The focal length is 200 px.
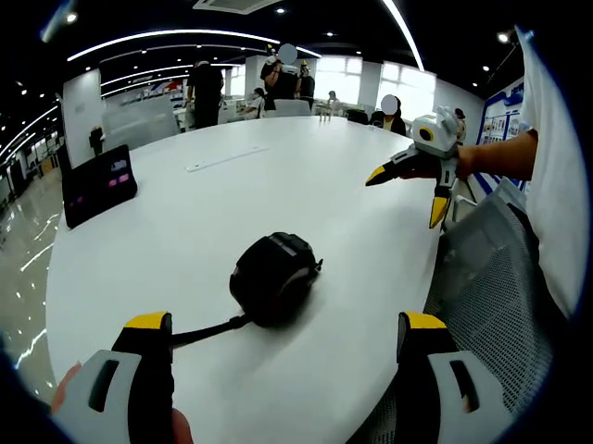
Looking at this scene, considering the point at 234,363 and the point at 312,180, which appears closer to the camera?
the point at 234,363

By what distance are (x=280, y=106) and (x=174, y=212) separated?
4.926ft

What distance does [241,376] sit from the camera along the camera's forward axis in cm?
14.5

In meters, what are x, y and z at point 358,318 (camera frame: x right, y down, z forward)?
(0.079, 0.110, 0.203)

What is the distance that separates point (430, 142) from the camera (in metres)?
0.234

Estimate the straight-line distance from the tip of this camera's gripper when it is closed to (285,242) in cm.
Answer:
6.9

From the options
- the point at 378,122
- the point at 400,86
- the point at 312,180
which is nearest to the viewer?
the point at 312,180

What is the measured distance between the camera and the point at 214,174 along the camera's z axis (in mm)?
474

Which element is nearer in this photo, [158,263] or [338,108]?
[158,263]

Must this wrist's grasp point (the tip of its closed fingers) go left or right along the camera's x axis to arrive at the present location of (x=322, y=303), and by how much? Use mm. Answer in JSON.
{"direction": "right", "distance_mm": 34}

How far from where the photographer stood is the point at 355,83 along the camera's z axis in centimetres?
448.3

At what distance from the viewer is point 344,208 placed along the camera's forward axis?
385mm

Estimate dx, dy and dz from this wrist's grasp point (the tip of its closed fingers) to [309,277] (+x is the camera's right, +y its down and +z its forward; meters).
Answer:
(0.015, -0.003, 0.087)

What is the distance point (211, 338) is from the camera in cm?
17.1

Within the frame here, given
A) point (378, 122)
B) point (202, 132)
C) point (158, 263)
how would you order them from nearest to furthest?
1. point (158, 263)
2. point (202, 132)
3. point (378, 122)

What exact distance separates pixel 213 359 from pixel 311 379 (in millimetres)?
100

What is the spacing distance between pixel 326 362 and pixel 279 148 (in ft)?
2.210

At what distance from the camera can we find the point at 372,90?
427.2cm

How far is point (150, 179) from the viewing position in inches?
17.75

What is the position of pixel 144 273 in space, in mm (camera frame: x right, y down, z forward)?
(-216, 71, 223)

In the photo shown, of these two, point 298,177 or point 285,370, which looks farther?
point 298,177

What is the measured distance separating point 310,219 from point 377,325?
0.688 feet

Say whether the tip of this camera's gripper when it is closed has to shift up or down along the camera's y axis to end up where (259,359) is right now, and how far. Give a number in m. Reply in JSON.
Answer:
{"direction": "down", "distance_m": 0.076}

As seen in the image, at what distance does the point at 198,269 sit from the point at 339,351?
20.5 centimetres

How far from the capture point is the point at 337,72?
4.605m

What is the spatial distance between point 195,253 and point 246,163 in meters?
0.358

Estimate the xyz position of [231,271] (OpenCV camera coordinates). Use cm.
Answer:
(-7.9, 6.1, 24.7)
